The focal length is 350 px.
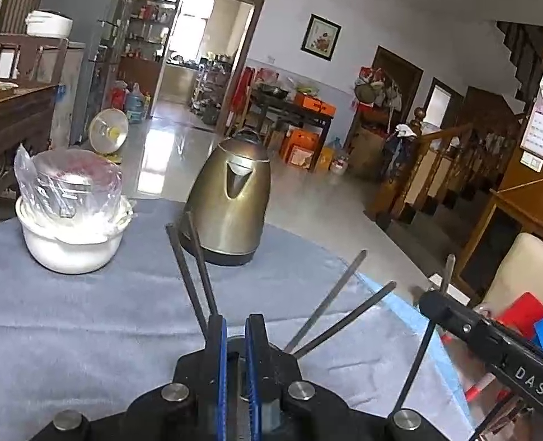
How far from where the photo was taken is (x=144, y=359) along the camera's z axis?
14.47 inches

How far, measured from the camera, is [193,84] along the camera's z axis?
4.67 metres

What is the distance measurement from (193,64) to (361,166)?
2.85 m

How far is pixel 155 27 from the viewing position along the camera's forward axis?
3.87m

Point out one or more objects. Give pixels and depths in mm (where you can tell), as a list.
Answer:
- brass kettle (230,204): 577 mm
- plastic-wrapped cup (71,221): 396 mm
- holder (238,350)

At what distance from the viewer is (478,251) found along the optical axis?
2252 mm

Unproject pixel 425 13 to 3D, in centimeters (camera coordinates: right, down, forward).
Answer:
(244.9, -316.6, 420.3)

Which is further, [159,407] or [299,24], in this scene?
[299,24]

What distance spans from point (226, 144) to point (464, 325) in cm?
48.7

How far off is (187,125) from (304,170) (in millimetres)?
1703

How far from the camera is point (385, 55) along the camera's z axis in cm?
464.8

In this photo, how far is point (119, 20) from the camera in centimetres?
285.5

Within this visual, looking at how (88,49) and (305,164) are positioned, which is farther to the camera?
(305,164)

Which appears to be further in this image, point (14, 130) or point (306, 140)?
point (306, 140)

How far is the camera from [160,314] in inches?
17.65

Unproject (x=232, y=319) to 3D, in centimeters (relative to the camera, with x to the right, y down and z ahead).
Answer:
(-5.7, 14.7, 49.4)

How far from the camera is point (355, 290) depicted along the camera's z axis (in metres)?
0.70

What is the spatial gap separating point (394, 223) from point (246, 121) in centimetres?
240.8
